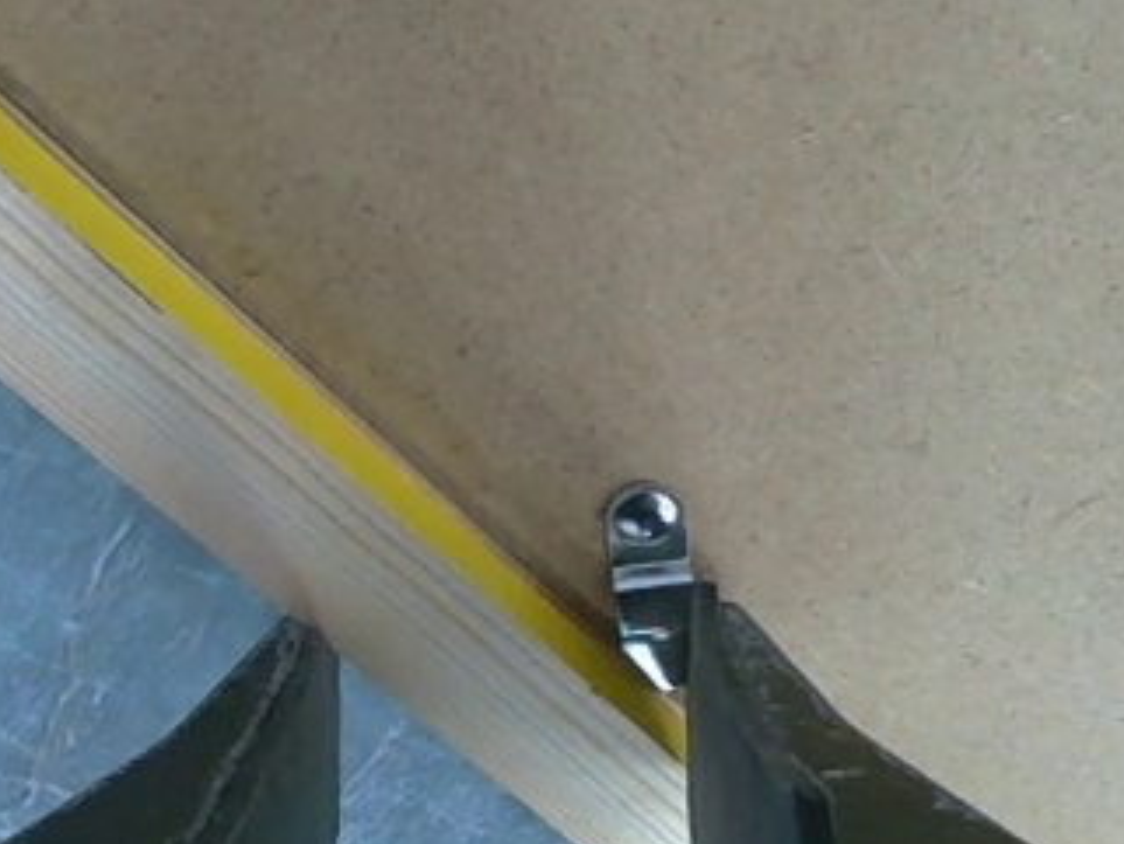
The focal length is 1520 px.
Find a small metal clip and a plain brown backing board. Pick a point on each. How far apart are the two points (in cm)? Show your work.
Small metal clip: at (649, 551), depth ≈ 14.9 cm
Plain brown backing board: at (1115, 96), depth ≈ 12.9 cm
Offset in the image plane ≈ 5.5 cm
Depth offset = 14.9 − 12.9 = 2.0 cm
Distance = √(offset in the image plane² + depth offset²) = √(5.5² + 2.0²) = 5.9 cm
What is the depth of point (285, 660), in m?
0.124
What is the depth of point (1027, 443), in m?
0.145
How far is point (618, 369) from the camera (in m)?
0.141
